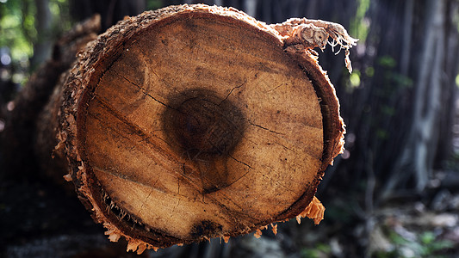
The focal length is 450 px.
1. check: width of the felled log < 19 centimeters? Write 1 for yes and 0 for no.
0
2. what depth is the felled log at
About 56 centimeters.
